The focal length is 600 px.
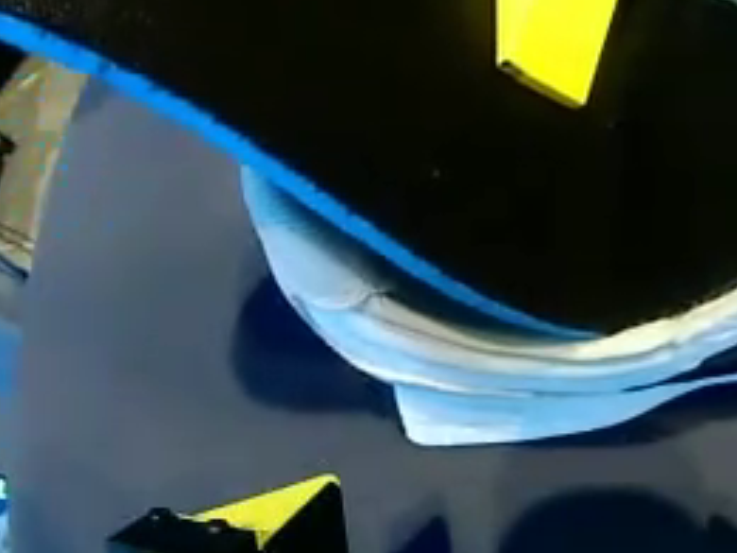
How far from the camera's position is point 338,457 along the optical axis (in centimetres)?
20.7

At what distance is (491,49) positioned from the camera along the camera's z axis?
95mm

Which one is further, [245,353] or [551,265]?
[245,353]

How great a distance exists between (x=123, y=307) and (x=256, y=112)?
0.734ft

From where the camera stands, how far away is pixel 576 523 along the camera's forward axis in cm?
16.9

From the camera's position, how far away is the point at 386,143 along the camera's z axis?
0.09m

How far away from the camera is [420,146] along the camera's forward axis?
0.09 metres

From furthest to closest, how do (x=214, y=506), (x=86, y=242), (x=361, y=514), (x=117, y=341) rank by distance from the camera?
(x=86, y=242)
(x=117, y=341)
(x=214, y=506)
(x=361, y=514)

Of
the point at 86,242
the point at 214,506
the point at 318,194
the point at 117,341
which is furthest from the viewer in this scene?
the point at 86,242

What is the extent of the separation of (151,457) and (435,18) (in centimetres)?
21.5

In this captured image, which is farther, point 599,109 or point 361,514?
point 361,514

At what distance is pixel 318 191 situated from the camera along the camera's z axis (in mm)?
81

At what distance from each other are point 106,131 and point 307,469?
0.777 ft

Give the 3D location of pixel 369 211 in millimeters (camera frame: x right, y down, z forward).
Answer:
(0, -9, 84)

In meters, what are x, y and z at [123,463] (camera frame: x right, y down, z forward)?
(-0.115, 0.080, 0.243)

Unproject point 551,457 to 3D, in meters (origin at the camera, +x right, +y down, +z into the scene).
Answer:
(0.056, 0.059, 0.179)

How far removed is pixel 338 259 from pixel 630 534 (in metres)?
0.13

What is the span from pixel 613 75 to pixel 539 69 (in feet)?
0.06

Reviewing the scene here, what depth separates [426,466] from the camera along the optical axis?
194 millimetres

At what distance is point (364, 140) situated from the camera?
84 millimetres

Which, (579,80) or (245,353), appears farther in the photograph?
(245,353)

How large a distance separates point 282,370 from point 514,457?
0.09 meters

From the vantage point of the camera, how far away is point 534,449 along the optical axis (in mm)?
182
